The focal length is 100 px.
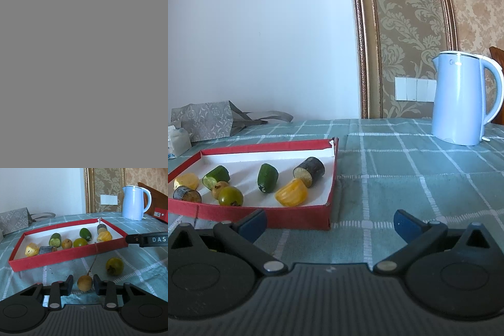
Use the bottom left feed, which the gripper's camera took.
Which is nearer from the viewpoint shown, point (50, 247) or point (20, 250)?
point (50, 247)

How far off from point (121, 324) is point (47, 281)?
0.157 meters

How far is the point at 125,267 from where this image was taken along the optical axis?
0.625 ft

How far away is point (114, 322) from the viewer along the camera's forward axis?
0.141 ft

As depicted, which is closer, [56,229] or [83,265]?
[83,265]

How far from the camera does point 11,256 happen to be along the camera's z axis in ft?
0.603

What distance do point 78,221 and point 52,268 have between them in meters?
0.237

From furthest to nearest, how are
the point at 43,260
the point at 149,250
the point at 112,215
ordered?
1. the point at 112,215
2. the point at 149,250
3. the point at 43,260

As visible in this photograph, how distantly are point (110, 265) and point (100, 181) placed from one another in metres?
0.767

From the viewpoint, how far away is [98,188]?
657mm

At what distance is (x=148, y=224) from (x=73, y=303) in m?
0.600

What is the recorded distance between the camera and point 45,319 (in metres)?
0.044

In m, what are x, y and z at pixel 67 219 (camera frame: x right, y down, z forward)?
(-0.094, -0.191, 0.536)

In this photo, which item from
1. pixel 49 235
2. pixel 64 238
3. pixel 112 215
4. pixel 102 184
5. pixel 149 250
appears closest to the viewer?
pixel 149 250

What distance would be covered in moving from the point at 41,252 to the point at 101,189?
74.2 cm

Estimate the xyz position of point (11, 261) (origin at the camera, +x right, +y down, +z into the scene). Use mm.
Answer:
(-156, 19, 165)

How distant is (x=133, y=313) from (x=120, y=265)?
0.398ft

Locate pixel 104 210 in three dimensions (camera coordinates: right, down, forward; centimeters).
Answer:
(17.7, -36.3, 77.5)

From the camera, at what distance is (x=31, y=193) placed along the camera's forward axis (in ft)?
1.940

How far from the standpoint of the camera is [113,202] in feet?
2.491

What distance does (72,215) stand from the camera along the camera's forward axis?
607mm

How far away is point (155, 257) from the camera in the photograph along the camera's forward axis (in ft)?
0.697

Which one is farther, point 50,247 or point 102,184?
point 102,184
